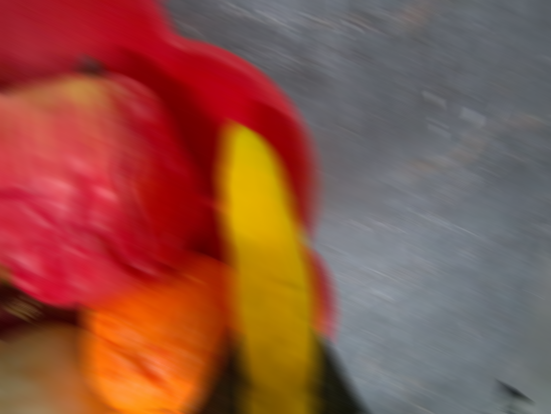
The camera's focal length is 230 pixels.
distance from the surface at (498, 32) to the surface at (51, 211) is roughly 302mm
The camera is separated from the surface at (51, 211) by 60mm.
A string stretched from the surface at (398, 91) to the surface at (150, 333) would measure 200mm.
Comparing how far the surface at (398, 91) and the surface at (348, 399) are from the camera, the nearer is the surface at (348, 399).
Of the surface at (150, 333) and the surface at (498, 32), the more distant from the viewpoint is the surface at (498, 32).
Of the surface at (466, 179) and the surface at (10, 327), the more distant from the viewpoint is the surface at (466, 179).
